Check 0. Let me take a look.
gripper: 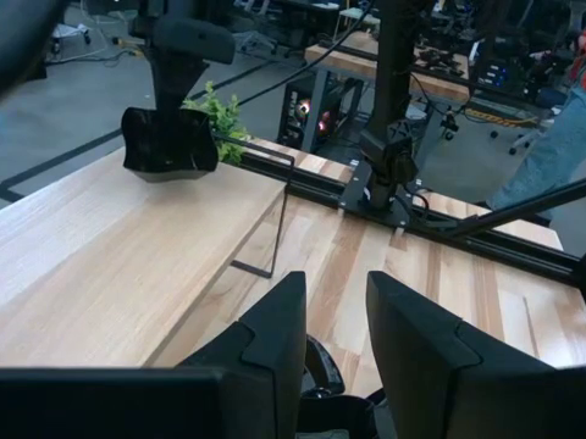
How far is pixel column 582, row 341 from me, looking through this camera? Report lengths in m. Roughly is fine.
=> It's about 0.53m away.
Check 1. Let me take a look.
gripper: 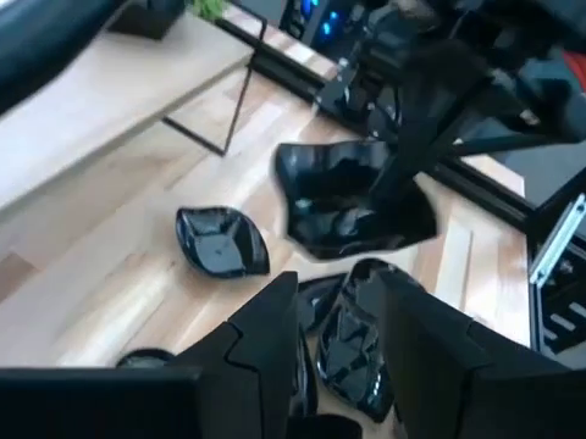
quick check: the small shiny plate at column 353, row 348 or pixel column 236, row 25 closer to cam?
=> The small shiny plate at column 353, row 348 is closest.
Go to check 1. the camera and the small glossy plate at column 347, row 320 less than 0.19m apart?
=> No
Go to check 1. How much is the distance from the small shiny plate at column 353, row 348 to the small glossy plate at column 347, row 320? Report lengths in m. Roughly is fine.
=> Around 0.03m, point to point.
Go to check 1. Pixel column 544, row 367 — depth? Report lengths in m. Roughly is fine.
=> It's roughly 0.06m from the lens.
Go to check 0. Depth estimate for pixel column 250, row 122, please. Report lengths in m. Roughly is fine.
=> About 3.04m from the camera.
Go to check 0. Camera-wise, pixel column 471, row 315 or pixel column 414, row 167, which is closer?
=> The closer one is pixel column 471, row 315.
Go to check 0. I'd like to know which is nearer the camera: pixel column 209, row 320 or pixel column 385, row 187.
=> Going with pixel column 209, row 320.
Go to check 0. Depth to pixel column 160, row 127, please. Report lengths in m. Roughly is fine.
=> It's roughly 0.39m from the lens.
